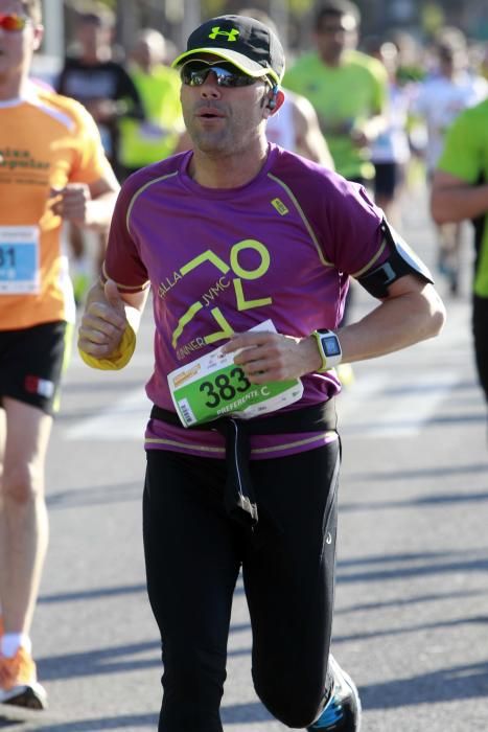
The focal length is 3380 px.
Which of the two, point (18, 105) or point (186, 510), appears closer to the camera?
point (186, 510)

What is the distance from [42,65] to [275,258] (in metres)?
45.2

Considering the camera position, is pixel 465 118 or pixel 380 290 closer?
pixel 380 290

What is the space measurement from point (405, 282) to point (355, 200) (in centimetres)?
24

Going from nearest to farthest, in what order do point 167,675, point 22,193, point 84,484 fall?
point 167,675 < point 22,193 < point 84,484

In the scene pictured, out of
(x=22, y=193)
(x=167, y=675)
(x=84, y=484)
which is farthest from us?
(x=84, y=484)

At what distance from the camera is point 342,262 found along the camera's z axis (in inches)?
318

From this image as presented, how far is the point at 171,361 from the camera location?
8.25 metres

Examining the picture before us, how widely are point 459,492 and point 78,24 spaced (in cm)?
1346

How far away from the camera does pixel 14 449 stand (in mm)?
10609

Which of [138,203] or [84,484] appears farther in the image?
[84,484]

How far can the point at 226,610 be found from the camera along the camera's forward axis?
26.1ft

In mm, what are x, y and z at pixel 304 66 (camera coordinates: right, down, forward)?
(408, -2014, 22750)

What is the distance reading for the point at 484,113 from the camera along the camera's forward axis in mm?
12219

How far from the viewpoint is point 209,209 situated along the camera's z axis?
8.04 m

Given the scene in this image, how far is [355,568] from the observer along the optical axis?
45.0 feet

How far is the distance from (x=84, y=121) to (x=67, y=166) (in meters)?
0.20

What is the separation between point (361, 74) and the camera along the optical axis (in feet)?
76.1

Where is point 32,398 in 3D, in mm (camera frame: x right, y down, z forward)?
(-672, 105, 10766)

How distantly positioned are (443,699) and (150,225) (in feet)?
9.04

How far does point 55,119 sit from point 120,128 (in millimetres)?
19286

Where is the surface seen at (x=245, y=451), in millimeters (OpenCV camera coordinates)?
(2, 200, 7937)

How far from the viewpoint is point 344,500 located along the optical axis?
1611 cm
